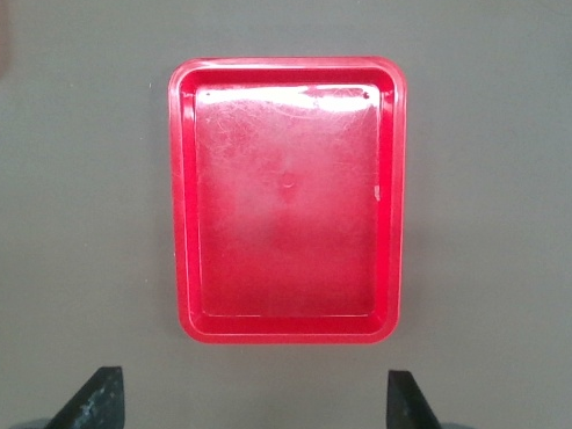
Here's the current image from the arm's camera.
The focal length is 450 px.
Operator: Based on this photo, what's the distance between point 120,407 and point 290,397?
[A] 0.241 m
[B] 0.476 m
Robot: [B]
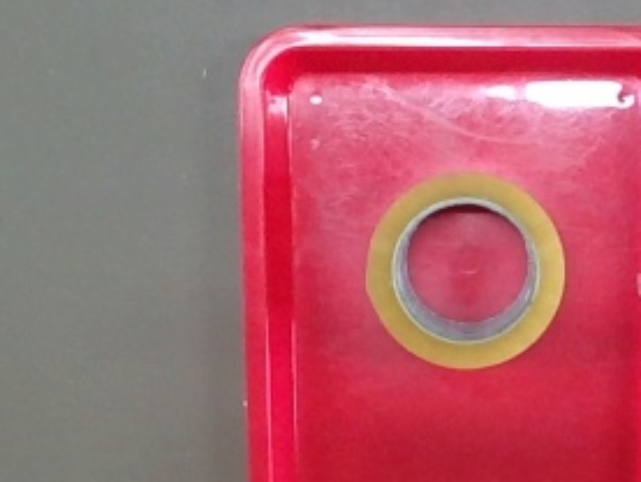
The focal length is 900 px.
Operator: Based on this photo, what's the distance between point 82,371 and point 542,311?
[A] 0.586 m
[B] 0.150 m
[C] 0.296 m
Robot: [C]
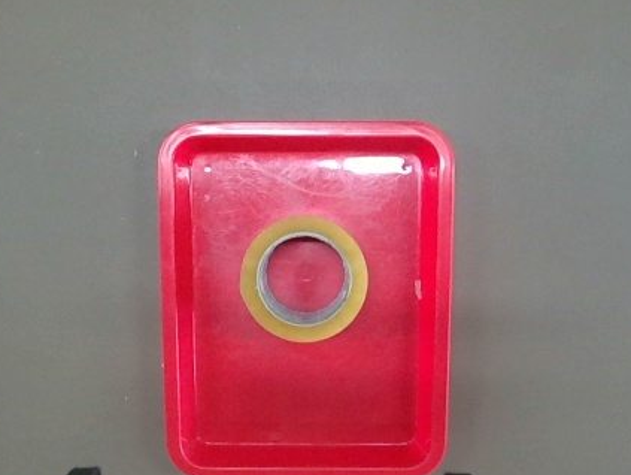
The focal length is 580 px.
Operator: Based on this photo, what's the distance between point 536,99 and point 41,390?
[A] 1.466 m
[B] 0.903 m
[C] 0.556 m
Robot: [C]
